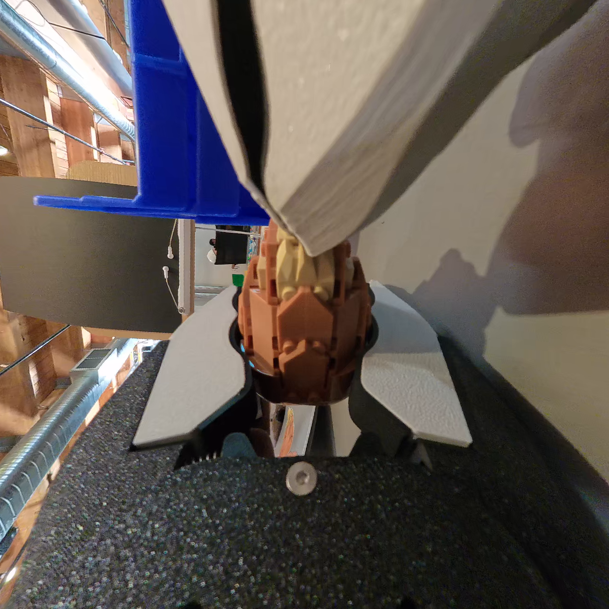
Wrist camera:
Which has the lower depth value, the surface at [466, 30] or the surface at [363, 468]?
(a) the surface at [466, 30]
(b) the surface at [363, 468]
a
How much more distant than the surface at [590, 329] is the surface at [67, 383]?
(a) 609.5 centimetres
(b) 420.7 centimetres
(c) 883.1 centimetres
b
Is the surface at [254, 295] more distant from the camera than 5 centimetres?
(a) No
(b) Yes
b
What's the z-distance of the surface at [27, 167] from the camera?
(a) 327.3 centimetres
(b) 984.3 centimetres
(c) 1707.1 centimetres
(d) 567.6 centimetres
a
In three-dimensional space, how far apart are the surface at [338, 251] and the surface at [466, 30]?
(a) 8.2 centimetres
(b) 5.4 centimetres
b
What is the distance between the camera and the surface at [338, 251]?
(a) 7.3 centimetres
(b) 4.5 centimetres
a
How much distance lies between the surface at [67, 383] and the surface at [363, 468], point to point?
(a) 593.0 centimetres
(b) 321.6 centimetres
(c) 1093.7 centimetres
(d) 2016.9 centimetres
a
